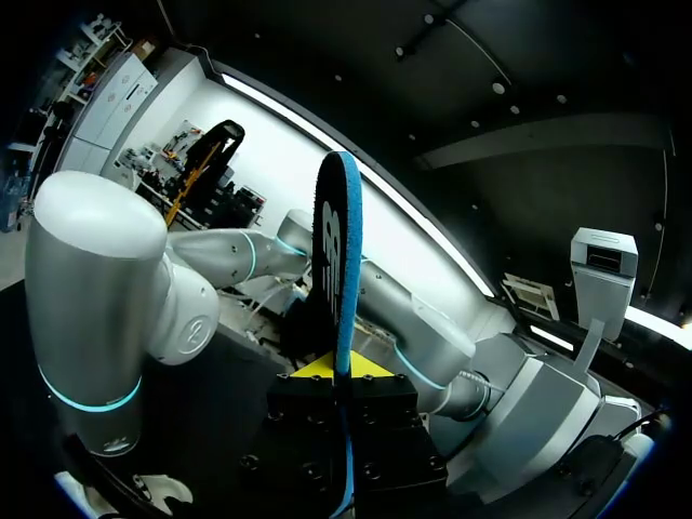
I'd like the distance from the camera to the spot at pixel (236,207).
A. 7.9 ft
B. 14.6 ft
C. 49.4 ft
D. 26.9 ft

A

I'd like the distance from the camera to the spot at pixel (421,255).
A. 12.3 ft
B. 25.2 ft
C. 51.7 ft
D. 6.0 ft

A

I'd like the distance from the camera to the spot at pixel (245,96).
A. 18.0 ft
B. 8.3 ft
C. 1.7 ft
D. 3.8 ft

B

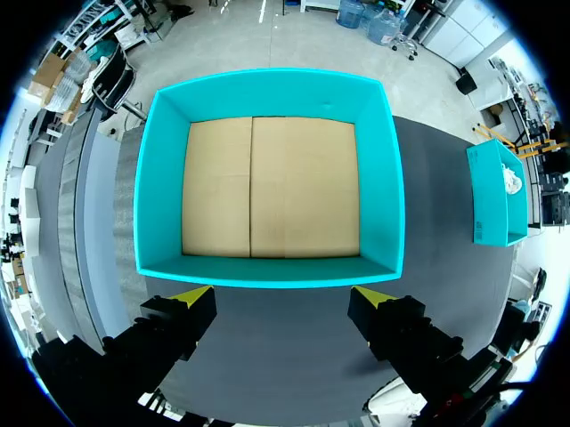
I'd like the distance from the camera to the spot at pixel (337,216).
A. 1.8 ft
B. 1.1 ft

B

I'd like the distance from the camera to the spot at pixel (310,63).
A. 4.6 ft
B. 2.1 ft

B

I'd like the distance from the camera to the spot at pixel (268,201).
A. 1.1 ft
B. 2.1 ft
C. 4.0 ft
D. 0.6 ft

A

